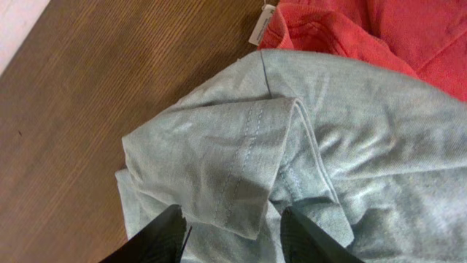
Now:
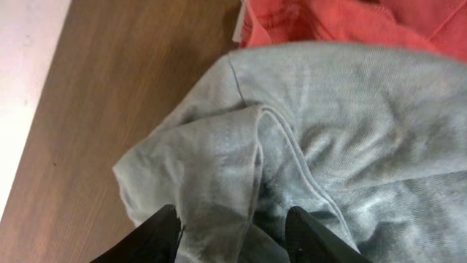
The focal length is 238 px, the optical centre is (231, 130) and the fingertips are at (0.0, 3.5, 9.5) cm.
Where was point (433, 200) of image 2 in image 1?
[413, 191]
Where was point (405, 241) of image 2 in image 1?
[388, 223]
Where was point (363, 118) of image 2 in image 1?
[365, 124]
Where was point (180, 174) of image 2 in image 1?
[205, 150]
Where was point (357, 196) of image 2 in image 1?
[354, 185]
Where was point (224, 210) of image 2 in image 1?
[250, 184]
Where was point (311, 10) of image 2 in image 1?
[332, 30]
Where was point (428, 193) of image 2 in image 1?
[410, 185]
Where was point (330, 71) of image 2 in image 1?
[345, 81]
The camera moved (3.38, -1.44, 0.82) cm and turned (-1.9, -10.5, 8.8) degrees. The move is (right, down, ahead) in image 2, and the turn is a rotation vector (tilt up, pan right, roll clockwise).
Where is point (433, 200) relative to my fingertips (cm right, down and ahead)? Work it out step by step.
Same point in image 1: (413, 191)
Lens distortion: small
With the camera's turn undone = (413, 191) rotated by (1.9, 10.5, -8.8) degrees = (501, 156)
Parallax in x = 501 − 433 = 68 px
Pixels from centre = 501 − 231 = 270 px
Depth = (focal length × move right − pixels from centre × move ahead) ÷ parallax = (238 × 3.38 − 270 × 0.82) ÷ 68 = (804.44 − 221.4) ÷ 68 = 583.04 ÷ 68 = 8.6 cm
Right of the camera = (x − centre x) × depth ÷ focal length = (433 − 231) × 8.6 ÷ 238 = 7.3 cm
Down from the camera = (y − centre y) × depth ÷ focal length = (200 − 130) × 8.6 ÷ 238 = 2.5 cm
From the fingertips = (right, down, depth) − fingertips = (7.3, 2.5, 8.6) − (0.0, 3.5, 9.5) = (7.3, -1.0, -0.9) cm
Would closing now pinch that exact spot? no
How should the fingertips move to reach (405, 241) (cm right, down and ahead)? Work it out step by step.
Same point in image 1: (388, 223)
Lens distortion: small
With the camera's turn undone = (388, 223) rotated by (1.9, 10.5, -8.8) degrees = (472, 196)
Parallax in x = 472 − 405 = 67 px
Pixels from centre = 472 − 231 = 241 px
Depth = (focal length × move right − pixels from centre × move ahead) ÷ parallax = (238 × 3.38 − 241 × 0.82) ÷ 67 = (804.44 − 197.62) ÷ 67 = 606.82 ÷ 67 = 9.1 cm
Right of the camera = (x − centre x) × depth ÷ focal length = (405 − 231) × 9.1 ÷ 238 = 6.7 cm
Down from the camera = (y − centre y) × depth ÷ focal length = (241 − 130) × 9.1 ÷ 238 = 4.2 cm
From the fingertips = (right, down, depth) − fingertips = (6.7, 4.2, 9.1) − (0.0, 3.5, 9.5) = (6.7, 0.7, -0.4) cm
Would closing now pinch that exact spot? no
